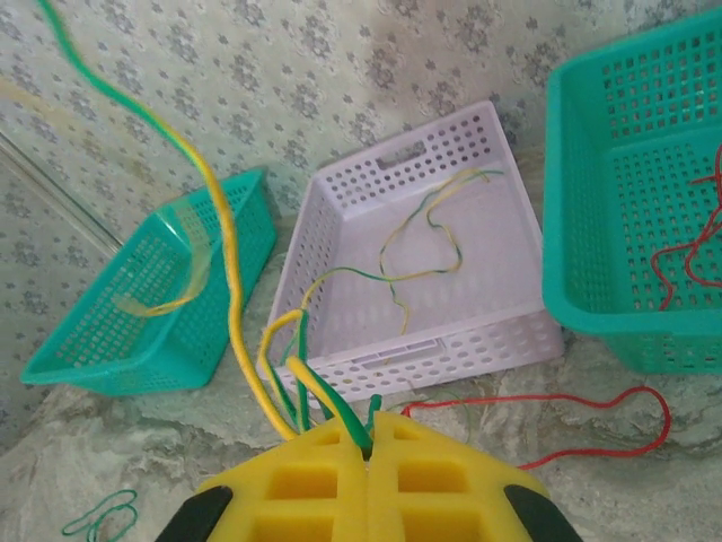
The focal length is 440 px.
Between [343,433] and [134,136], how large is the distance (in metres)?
0.76

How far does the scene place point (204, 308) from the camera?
524mm

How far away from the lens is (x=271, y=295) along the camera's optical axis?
0.60m

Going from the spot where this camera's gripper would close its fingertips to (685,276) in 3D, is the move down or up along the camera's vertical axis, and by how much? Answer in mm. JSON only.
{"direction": "up", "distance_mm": 32}

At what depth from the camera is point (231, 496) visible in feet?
0.20

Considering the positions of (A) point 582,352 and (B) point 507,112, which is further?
(B) point 507,112

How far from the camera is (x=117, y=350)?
646 millimetres

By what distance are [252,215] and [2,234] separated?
0.47 metres

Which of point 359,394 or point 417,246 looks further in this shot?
point 417,246

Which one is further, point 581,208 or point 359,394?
point 359,394

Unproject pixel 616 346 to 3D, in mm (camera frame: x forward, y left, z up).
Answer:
(278, -162, -47)

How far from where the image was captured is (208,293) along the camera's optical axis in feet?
1.73

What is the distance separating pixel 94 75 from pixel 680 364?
0.76 metres

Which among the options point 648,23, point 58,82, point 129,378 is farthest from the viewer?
point 58,82

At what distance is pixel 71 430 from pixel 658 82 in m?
0.83

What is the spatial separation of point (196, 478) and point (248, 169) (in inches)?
17.78

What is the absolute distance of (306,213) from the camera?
1.811 feet

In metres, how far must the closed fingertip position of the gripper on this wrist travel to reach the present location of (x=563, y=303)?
0.20

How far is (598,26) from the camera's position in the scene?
0.46 meters

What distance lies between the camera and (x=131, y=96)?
655 millimetres

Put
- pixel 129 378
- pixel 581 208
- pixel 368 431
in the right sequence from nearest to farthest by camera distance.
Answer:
pixel 368 431 → pixel 581 208 → pixel 129 378

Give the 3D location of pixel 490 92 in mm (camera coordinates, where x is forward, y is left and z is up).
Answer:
(528, -154, 216)

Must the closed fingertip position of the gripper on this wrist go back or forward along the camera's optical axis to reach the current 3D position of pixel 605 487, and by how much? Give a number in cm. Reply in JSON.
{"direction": "forward", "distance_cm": 18.2}

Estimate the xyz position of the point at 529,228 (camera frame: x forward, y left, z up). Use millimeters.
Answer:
(350, -133, 34)

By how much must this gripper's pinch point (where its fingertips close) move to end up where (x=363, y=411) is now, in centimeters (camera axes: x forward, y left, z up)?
(30.6, 0.0, -9.2)

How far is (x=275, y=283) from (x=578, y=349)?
15.87 inches

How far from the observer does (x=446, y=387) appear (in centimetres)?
37.7
